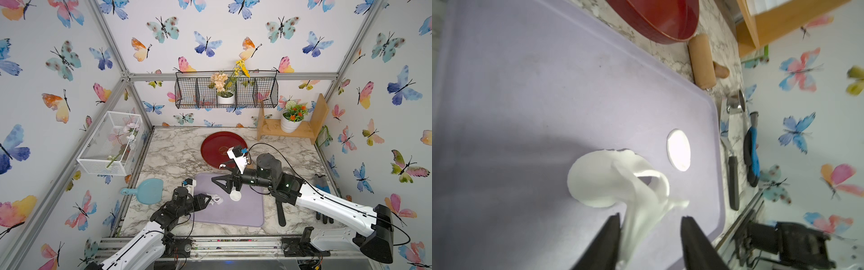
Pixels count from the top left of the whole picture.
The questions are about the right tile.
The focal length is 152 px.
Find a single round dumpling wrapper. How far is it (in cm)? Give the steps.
Pixel: (678, 149)
Edge pixels: (676, 129), (681, 171)
Size in pixels = √((681 − 676)² + (171 − 129)²) = 42 px
Physical size ≈ 6.4 cm
Distance = focal length × physical size ÷ size in pixels = 152 × 6.4 ÷ 42 = 23.2 cm
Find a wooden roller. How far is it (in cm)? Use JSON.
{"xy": [702, 61], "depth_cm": 30.0}
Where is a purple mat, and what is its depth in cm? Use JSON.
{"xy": [525, 93], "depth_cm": 11.3}
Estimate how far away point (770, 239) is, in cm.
36.3
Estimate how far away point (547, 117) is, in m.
0.122
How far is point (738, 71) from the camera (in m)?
0.631
